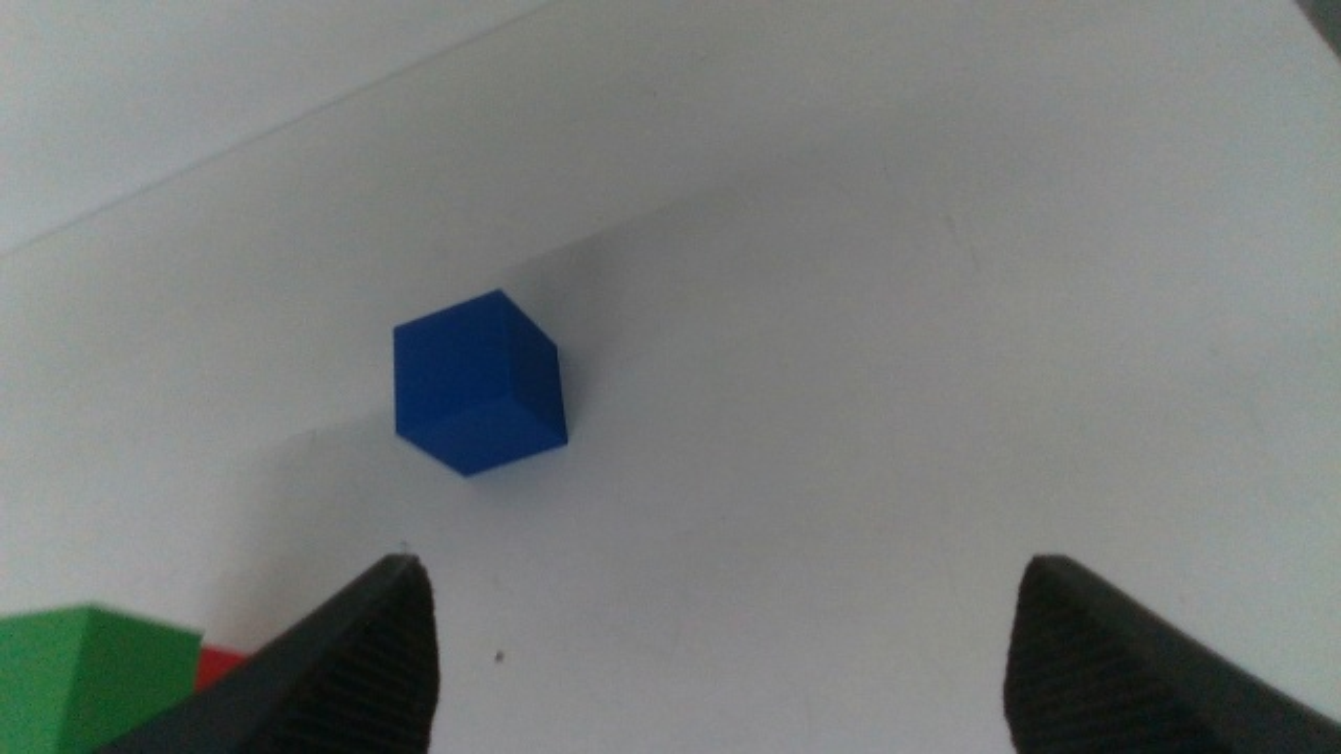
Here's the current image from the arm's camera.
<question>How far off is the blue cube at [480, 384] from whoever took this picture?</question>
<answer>Approx. 36.9cm</answer>
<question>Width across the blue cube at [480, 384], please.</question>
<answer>Approx. 7.4cm</answer>
